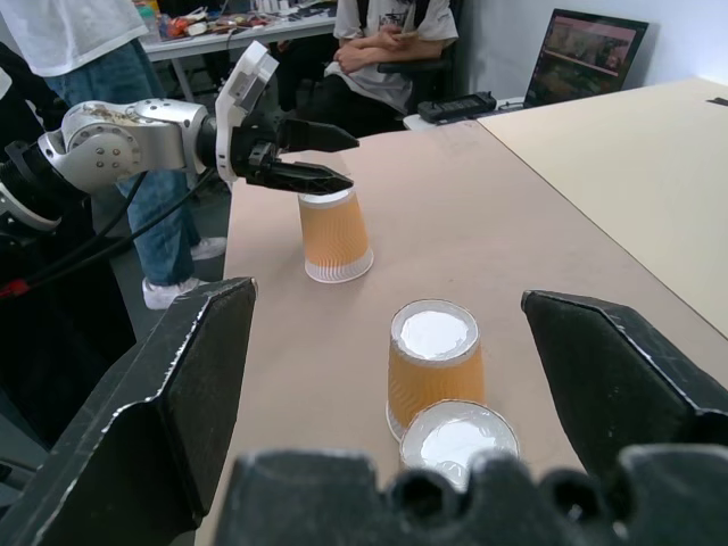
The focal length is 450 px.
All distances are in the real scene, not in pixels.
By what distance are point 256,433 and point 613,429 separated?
27.6cm

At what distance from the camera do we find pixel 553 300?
90 mm

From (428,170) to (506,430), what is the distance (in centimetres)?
45.7

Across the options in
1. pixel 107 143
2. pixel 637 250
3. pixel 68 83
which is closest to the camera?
pixel 107 143

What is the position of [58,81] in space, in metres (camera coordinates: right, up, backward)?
(-0.669, 0.422, -0.982)

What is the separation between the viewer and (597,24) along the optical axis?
2.959ft

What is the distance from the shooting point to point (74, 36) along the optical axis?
94.6 cm

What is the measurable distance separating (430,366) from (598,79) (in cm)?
93.3

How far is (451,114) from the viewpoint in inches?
42.18

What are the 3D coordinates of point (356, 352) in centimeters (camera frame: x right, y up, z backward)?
(-0.3, -6.4, -35.9)

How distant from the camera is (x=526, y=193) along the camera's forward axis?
53.0cm

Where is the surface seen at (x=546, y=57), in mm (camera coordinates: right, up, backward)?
(444, 511, -1062)

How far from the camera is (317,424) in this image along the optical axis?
1.011 feet

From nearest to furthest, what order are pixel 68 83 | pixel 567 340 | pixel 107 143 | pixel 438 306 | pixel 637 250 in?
pixel 567 340
pixel 438 306
pixel 107 143
pixel 637 250
pixel 68 83

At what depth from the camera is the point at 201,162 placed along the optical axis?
0.390 meters

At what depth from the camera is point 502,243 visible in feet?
1.490

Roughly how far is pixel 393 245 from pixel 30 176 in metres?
0.320

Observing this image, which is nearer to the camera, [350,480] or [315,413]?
[350,480]

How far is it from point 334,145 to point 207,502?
38.8 centimetres

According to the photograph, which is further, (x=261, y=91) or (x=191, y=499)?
(x=261, y=91)

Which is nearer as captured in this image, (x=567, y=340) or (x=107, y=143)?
(x=567, y=340)

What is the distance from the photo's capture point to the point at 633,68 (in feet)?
2.930
